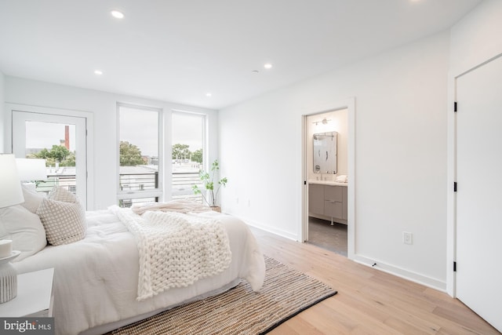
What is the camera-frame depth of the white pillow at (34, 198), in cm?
173.9
